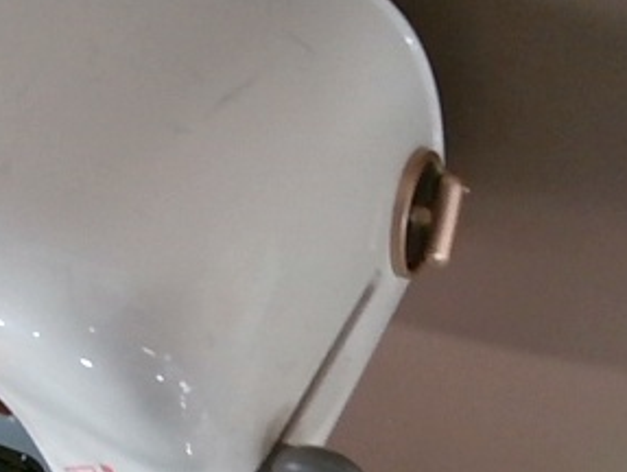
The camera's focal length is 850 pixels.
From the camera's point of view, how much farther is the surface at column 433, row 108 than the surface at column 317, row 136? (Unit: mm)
about 48 millimetres
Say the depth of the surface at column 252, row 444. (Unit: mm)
about 191 millimetres
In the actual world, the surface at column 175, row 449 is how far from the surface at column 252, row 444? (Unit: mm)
about 21 millimetres
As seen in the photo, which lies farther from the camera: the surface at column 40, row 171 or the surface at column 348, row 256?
the surface at column 348, row 256
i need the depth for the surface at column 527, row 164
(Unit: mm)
about 287 millimetres
